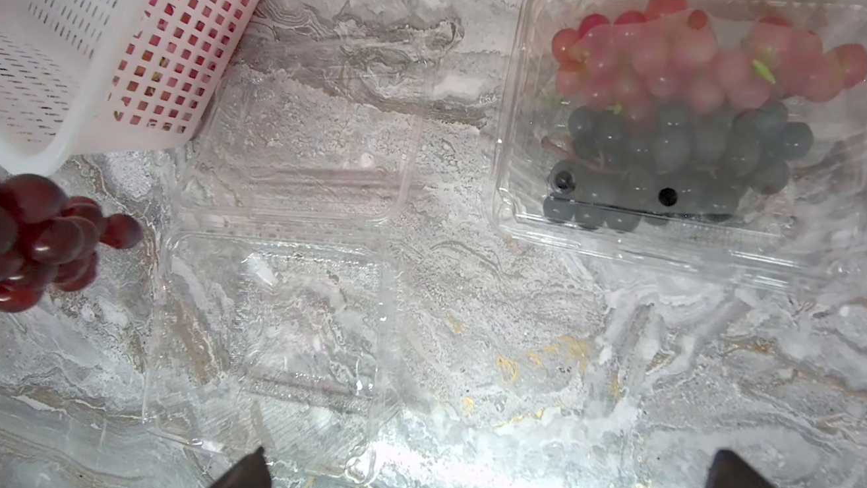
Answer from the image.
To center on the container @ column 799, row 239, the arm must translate right.
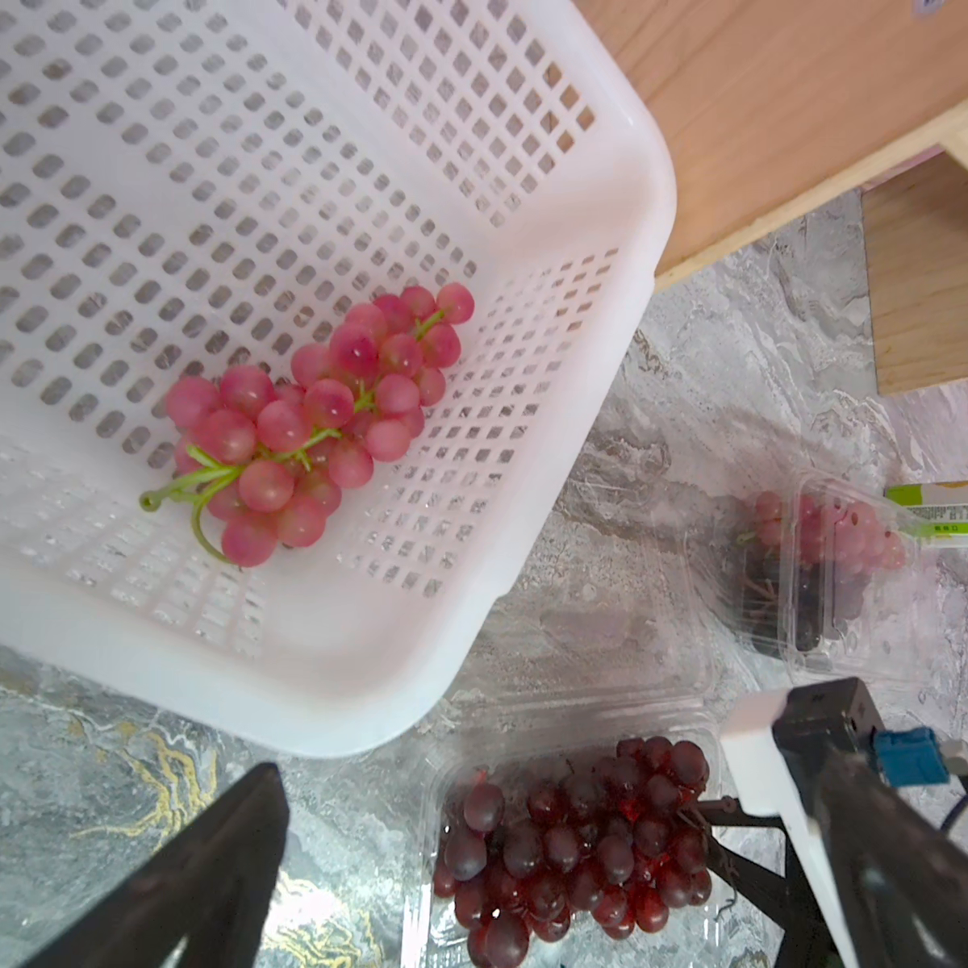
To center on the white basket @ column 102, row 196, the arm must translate left.
